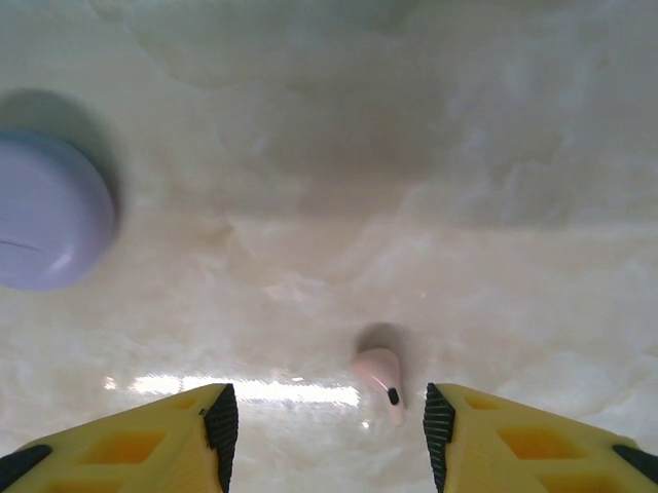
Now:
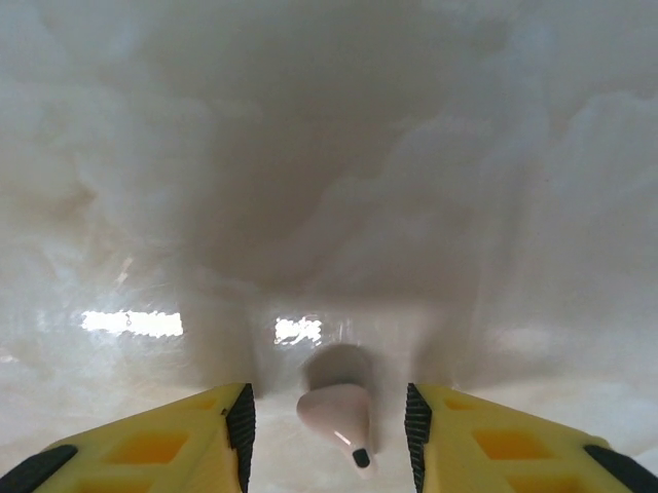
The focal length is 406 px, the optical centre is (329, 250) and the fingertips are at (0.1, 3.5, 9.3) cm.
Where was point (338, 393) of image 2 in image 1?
[377, 353]
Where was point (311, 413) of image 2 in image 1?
[356, 366]
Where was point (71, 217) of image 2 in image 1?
[219, 241]
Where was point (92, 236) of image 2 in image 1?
[228, 255]
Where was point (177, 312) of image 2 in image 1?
[273, 303]
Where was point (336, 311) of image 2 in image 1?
[375, 298]
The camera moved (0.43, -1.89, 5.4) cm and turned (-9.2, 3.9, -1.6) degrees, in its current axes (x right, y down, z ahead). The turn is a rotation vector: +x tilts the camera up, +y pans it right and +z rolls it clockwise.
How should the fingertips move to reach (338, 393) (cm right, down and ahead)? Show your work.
In image 1: (377, 353)
Lens distortion: small
With the camera's turn undone = (377, 353) rotated by (9.2, -3.9, 1.6) degrees = (346, 286)
Shift in y = 286 − 393 = -107 px
Pixels from centre = 286 − 250 = 36 px
Depth = (focal length × move down − pixels from centre × move ahead) / shift = (406 × (-1.89) − 36 × 5.4) / (-107) = (-767.34 − 194.4) / (-107) = -961.74 / (-107) = 9.0 cm
Right of the camera = (x − centre x) × depth / focal length = (338 − 329) × 9.0 / 406 = 0.2 cm
Down from the camera = (y − centre y) × depth / focal length = (393 − 250) × 9.0 / 406 = 3.2 cm
Offset = (right, down, depth) − fingertips = (0.2, 3.2, 9.0) − (0.1, 3.5, 9.3) = (0.1, -0.3, -0.3) cm
Is that point where the fingertips would close? yes
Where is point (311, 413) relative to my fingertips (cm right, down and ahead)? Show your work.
In image 1: (356, 366)
Lens distortion: small
With the camera's turn undone = (356, 366) rotated by (9.2, -3.9, 1.6) degrees = (326, 298)
Shift in y = 298 − 413 = -115 px
Pixels from centre = 298 − 250 = 48 px
Depth = (focal length × move down − pixels from centre × move ahead) / shift = (406 × (-1.89) − 48 × 5.4) / (-115) = (-767.34 − 259.2) / (-115) = -1026.54 / (-115) = 8.9 cm
Right of the camera = (x − centre x) × depth / focal length = (311 − 329) × 8.9 / 406 = -0.4 cm
Down from the camera = (y − centre y) × depth / focal length = (413 − 250) × 8.9 / 406 = 3.6 cm
Offset = (right, down, depth) − fingertips = (-0.4, 3.6, 8.9) − (0.1, 3.5, 9.3) = (-0.5, 0.1, -0.4) cm
Is that point where the fingertips would close? yes
